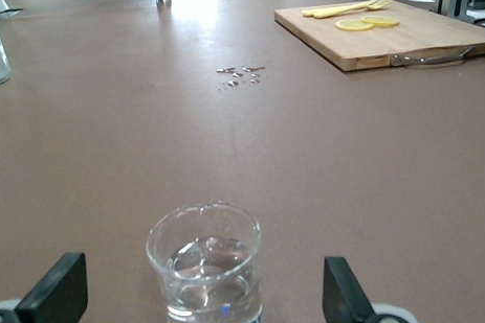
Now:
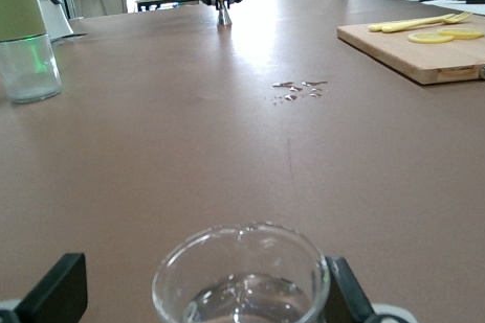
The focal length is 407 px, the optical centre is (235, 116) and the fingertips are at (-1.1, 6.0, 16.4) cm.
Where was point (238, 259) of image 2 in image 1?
[201, 227]
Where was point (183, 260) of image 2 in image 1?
[164, 230]
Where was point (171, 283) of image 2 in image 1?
[158, 245]
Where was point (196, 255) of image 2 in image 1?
[172, 226]
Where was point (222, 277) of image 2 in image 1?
[191, 240]
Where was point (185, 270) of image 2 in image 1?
[166, 236]
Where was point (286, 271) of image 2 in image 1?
[234, 233]
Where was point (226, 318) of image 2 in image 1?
[195, 268]
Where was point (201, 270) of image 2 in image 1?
[177, 236]
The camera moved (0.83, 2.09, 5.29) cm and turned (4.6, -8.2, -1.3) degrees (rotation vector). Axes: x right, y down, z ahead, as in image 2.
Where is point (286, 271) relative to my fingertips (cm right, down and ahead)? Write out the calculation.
In image 1: (234, 233)
Lens distortion: small
Without the rotation = (234, 233) rotated by (-4.6, 8.2, 1.3) degrees = (290, 271)
Parallax in x = 290 - 286 = 4 px, too small to triangulate
Depth: about 18.0 cm
Right of the camera = (x - centre x) * depth / focal length = (286 - 235) * 18.0 / 407 = 2.3 cm
Down from the camera = (y - centre y) * depth / focal length = (271 - 116) * 18.0 / 407 = 6.9 cm
From the fingertips = (right, down, depth) - fingertips = (2.3, 6.9, 18.0) - (-1.1, 6.0, 16.4) = (3.4, 0.9, 1.6) cm
Is that point where the fingertips would close? maybe
